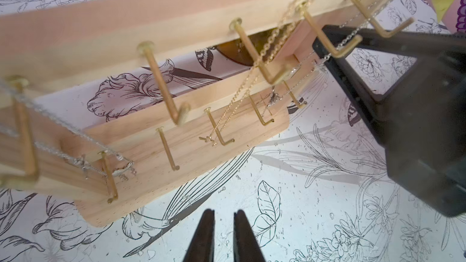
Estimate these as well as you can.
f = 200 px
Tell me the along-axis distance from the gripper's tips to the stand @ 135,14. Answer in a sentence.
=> Depth-wise, along the approach, the stand @ 135,14 lies in front of the fingers by 1.2 centimetres.
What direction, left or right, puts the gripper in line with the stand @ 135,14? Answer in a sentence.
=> With respect to the fingers, the stand @ 135,14 is located on the left.
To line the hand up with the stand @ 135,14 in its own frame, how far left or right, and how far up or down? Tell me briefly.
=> Move the gripper 3.1 centimetres left and 8.3 centimetres up.
